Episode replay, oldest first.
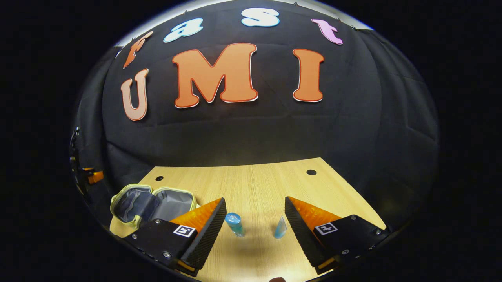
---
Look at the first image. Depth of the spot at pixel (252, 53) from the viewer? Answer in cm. ~39.7 centimetres
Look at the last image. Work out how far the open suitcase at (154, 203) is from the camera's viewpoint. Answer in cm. ~35.1 centimetres
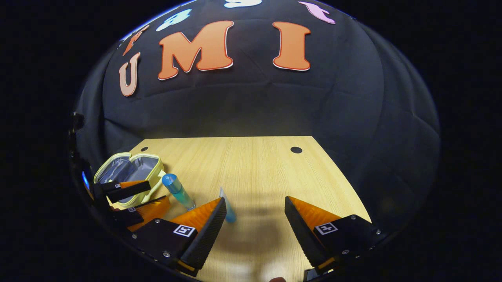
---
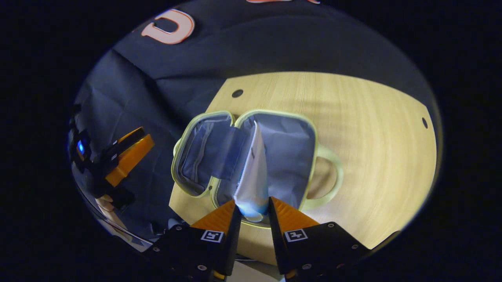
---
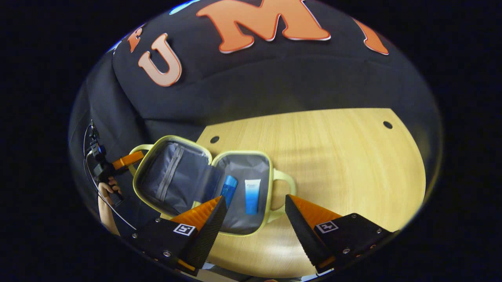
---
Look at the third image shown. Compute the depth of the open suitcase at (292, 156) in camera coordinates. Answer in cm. ~30.4 centimetres
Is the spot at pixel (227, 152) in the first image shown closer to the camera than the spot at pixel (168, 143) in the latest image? No
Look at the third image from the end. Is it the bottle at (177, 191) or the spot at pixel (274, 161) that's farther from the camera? The spot at pixel (274, 161)
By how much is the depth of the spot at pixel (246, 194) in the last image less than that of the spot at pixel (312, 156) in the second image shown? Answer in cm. 13.0 centimetres
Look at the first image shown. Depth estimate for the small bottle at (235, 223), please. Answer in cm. ~23.2 centimetres
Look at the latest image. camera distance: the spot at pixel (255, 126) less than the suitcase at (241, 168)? No
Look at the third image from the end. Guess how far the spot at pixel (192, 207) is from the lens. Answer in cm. ~28.2 centimetres
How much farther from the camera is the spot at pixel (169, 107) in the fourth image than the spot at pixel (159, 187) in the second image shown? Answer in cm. 24.1 centimetres
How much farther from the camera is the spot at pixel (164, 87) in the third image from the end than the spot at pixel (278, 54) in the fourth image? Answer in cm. 13.8 centimetres
